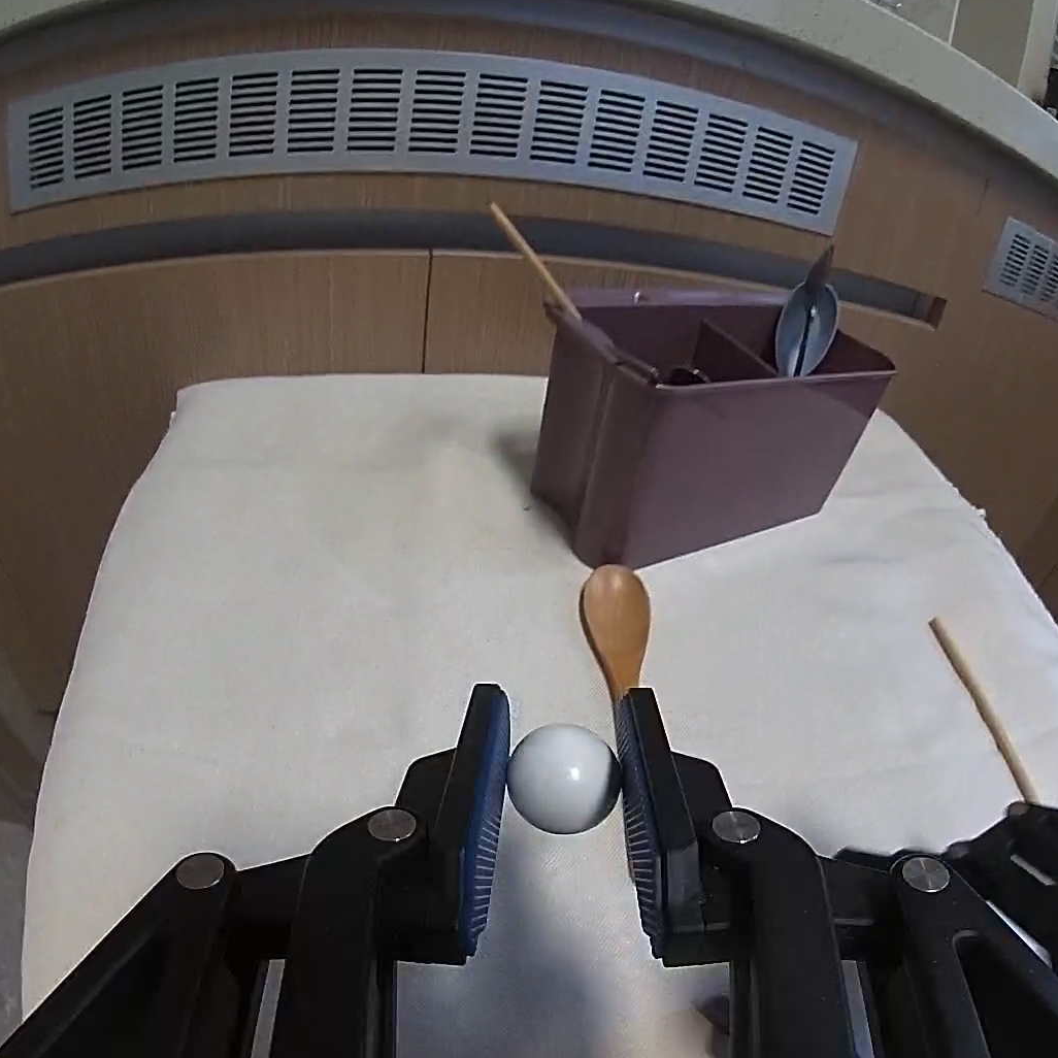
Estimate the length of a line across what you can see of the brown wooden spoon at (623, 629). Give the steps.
True span ≈ 2.9 cm
Edge pixels: (588, 642), (650, 620)
Span in the image = √((650 - 588)² + (642 - 620)²) = 66 px
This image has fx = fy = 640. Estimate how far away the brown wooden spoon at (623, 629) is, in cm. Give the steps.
Distance = focal length × true span / span in the image = 640 × 2.9 / 66 = 28.1 cm
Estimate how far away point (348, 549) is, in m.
0.285
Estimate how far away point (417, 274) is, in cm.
38.3
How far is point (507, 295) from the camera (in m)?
0.406
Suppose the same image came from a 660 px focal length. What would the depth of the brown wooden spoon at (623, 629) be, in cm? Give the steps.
Distance = focal length × true span / span in the image = 660 × 2.9 / 66 = 29.0 cm
